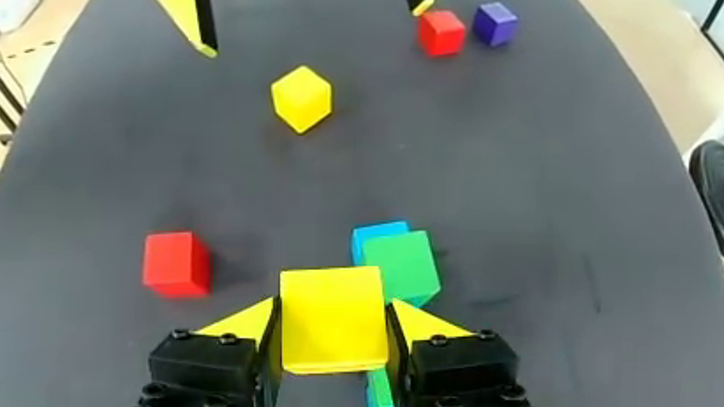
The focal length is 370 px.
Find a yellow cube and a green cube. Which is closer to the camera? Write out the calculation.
Yellow cube: pixel (303, 94), depth ≈ 25.2 cm
Green cube: pixel (404, 256), depth ≈ 16.0 cm
Comparison: 16.0 < 25.2
Closer to the camera: green cube
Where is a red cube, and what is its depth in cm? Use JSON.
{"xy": [439, 30], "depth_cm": 29.6}
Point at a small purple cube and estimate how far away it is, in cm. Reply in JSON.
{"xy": [495, 23], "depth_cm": 30.9}
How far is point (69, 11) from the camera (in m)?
1.803
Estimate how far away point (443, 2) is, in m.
0.371
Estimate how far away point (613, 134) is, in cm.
27.7
